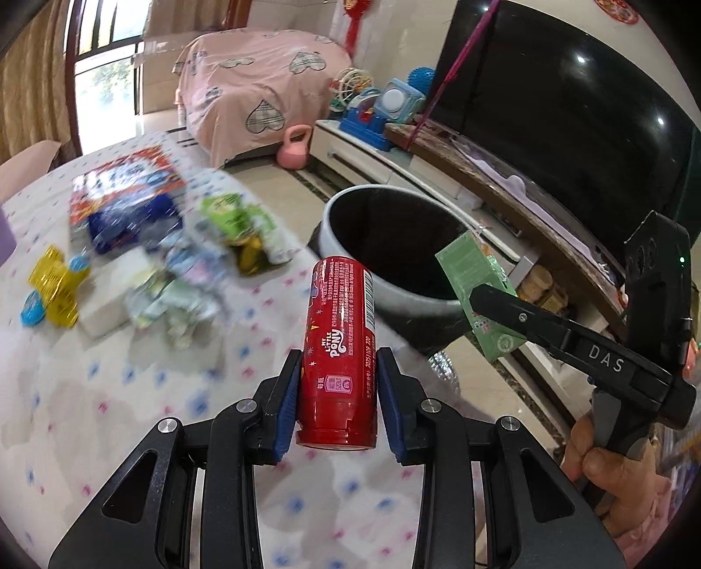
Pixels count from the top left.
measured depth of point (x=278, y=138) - 125.2 cm.
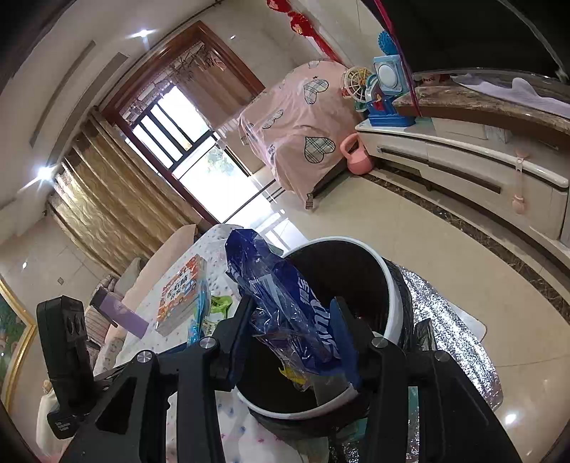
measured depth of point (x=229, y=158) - 331.0 cm.
